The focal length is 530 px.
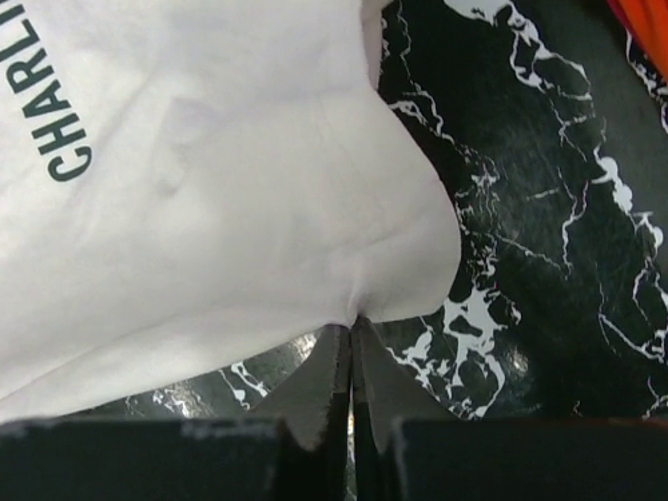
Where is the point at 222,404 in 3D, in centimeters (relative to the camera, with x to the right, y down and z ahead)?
(-6.7, 9.3, 31.6)

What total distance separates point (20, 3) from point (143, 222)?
0.132 m

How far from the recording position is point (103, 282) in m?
0.265

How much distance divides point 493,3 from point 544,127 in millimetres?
62

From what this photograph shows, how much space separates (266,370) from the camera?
30.5cm

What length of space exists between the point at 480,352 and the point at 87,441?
26.5 centimetres

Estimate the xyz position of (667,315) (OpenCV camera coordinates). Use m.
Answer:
(0.169, 0.033, 0.255)

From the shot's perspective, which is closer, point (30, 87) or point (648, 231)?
point (648, 231)

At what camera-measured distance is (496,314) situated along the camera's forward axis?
27.2 cm

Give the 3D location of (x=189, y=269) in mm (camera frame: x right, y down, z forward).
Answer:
(-68, 9, 249)

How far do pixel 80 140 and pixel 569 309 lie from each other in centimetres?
26.5

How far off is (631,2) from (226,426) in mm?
244

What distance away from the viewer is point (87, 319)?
269mm

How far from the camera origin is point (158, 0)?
257mm

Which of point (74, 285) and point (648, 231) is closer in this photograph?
point (648, 231)

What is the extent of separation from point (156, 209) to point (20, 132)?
0.308 feet

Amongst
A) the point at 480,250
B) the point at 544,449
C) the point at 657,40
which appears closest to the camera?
the point at 544,449

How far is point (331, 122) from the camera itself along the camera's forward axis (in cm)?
22.9

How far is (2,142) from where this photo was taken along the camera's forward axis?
284mm

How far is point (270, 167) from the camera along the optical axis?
23.8 centimetres

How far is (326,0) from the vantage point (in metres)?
0.239

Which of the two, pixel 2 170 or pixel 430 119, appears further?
pixel 2 170

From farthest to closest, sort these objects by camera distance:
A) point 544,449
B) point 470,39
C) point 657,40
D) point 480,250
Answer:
point 480,250, point 470,39, point 657,40, point 544,449
